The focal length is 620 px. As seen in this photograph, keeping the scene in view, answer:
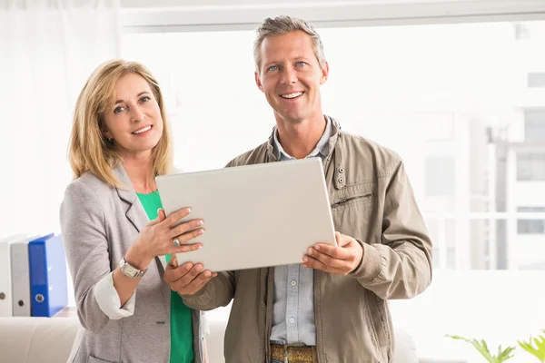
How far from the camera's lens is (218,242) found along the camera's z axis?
147 centimetres

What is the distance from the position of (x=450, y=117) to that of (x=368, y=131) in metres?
0.64

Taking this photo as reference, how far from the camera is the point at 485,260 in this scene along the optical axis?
4.77 m

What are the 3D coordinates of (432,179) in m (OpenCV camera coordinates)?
(1.23, -0.02, 4.77)

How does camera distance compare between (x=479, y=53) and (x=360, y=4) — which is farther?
(x=479, y=53)

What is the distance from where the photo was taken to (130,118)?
1.78 metres

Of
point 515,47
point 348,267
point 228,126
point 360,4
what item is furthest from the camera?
point 228,126

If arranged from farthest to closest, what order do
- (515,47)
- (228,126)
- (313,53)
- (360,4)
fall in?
(228,126) > (515,47) > (360,4) > (313,53)

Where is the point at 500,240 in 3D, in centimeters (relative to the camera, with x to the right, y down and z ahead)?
(175, 45, 476)

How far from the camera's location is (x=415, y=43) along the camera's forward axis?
167 inches

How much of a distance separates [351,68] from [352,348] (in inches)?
119

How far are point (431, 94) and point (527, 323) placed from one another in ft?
5.61

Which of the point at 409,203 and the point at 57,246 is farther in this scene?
the point at 57,246

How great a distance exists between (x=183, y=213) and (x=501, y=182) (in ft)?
10.9

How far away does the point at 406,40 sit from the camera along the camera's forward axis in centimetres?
428

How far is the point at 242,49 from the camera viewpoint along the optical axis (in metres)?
3.94

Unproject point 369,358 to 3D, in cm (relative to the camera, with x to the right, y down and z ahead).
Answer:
(25, 45, 158)

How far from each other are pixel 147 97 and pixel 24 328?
147cm

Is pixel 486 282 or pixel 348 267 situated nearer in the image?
pixel 348 267

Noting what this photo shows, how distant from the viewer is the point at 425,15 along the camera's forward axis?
10.6ft

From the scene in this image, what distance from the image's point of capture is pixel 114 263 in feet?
5.61

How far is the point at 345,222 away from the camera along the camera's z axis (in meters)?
1.63

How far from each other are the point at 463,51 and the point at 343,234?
290cm
